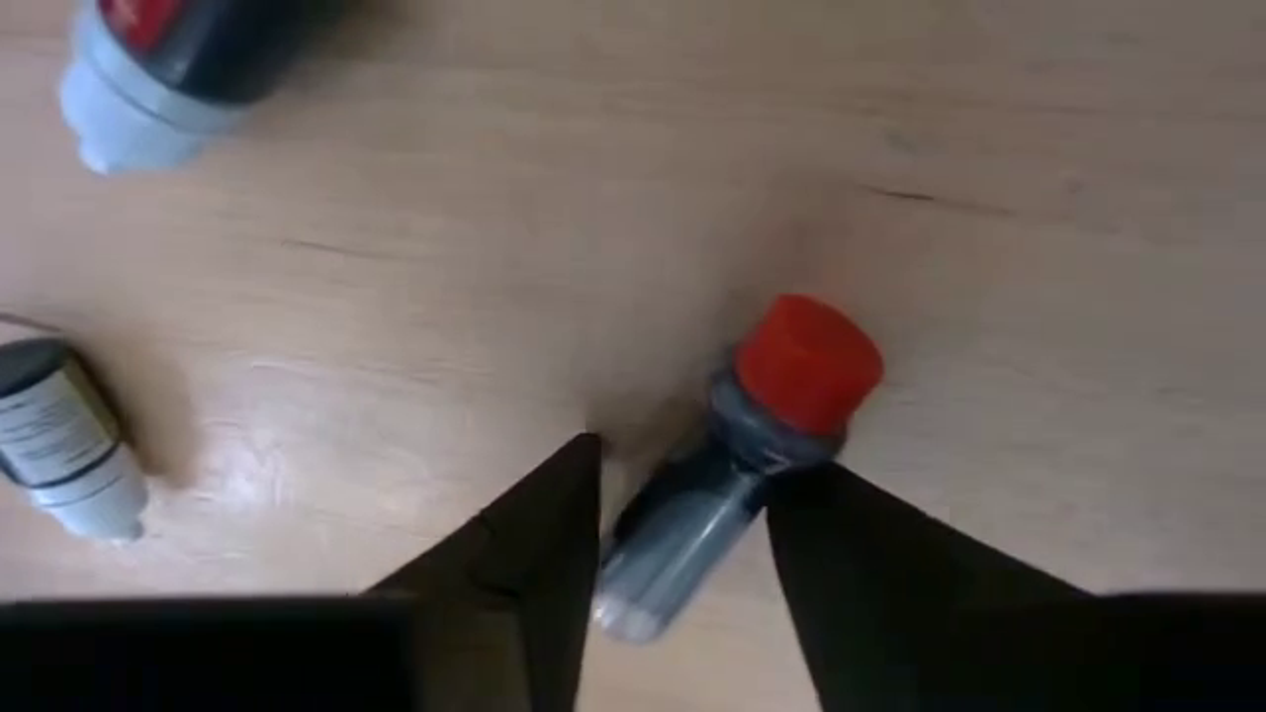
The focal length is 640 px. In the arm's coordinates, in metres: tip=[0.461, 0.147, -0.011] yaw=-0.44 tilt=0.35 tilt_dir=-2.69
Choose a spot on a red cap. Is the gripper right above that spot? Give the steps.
Red cap: at (812, 362)
Where the gripper would land: (691, 460)
Gap right in the picture ≈ 0.015 m
Gap up in the picture ≈ 0.032 m
Picture right, in the arm's axes = (cos(yaw), sin(yaw)) = (cos(-0.44), sin(-0.44)) = (0.905, -0.426)
Picture up, in the arm's axes = (-sin(yaw), cos(yaw)) = (0.426, 0.905)
Move = gap right × picture right + gap up × picture up = 0.015 × (0.905, -0.426) + 0.032 × (0.426, 0.905) = (0.027, 0.023) m
New position = tip + move = (0.461, 0.147) + (0.027, 0.023) = (0.488, 0.170) m
Distance to move = √(0.027² + 0.023²) = 0.035 m
Lined up (within 0.02 m)? 0.035 ≥ 0.02, so no
